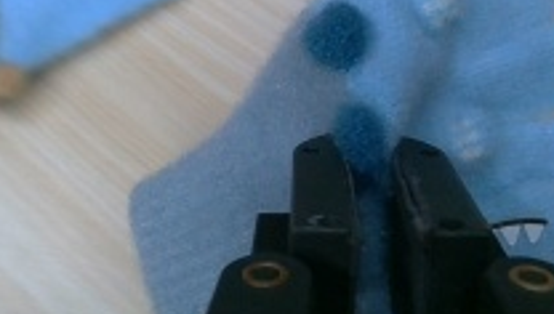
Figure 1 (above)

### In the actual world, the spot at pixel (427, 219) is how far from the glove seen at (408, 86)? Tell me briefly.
It comes to 3.2 cm.

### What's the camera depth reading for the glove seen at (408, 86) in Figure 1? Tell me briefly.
Estimated at 9.9 cm.

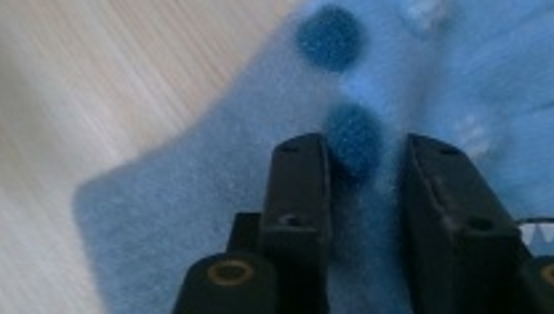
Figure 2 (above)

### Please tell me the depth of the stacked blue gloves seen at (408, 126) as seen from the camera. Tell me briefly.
I'd estimate 10.7 cm.

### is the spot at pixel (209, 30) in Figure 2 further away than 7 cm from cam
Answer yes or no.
Yes

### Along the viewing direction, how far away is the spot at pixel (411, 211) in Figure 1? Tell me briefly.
Approximately 7.9 cm.

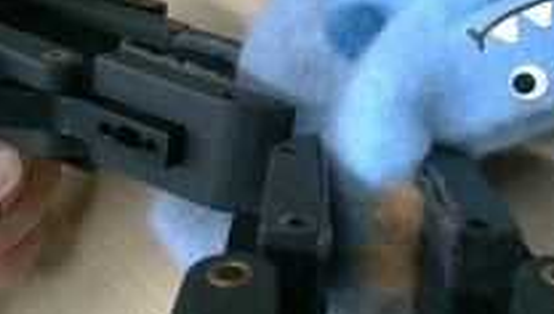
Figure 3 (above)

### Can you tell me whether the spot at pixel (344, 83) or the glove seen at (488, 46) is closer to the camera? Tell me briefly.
The glove seen at (488, 46), by the look of it.

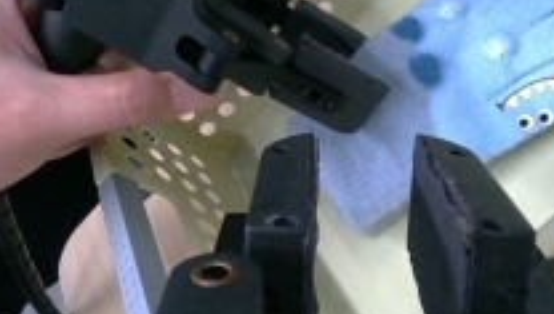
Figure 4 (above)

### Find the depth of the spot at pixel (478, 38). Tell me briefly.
23.0 cm, roughly.

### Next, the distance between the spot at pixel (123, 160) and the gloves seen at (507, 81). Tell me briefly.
About 15.9 cm.

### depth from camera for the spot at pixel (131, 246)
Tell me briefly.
The depth is 21.0 cm.

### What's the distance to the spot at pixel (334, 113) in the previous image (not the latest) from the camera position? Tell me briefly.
Roughly 11.2 cm from the viewpoint.

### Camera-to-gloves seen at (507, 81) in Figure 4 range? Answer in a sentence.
The camera is 21.5 cm from the gloves seen at (507, 81) in Figure 4.

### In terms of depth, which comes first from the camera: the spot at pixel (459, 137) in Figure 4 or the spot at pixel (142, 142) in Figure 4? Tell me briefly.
That's the spot at pixel (459, 137) in Figure 4.

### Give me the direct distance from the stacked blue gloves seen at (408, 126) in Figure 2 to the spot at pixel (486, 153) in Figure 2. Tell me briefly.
Close to 1.7 cm.

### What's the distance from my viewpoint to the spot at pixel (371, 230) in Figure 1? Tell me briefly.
9.4 cm, roughly.

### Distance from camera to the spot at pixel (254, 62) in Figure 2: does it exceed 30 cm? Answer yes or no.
No

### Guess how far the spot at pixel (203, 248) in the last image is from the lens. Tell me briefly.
24.0 cm from the camera.

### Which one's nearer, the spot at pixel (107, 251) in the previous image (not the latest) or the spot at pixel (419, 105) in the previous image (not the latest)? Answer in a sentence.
The spot at pixel (419, 105) in the previous image (not the latest) is closer to the camera.

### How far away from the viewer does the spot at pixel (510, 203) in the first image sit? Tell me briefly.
Maybe 12.8 cm.

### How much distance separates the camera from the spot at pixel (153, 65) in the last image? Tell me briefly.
Somewhere near 18.0 cm.

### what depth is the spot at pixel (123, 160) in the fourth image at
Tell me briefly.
Close to 24.8 cm.

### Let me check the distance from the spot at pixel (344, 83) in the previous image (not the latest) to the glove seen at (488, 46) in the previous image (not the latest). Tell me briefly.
Roughly 3.6 cm in a straight line.

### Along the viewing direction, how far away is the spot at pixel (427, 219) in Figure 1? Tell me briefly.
It's 7.4 cm away.

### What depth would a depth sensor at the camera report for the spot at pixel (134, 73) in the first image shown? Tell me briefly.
Approximately 18.5 cm.

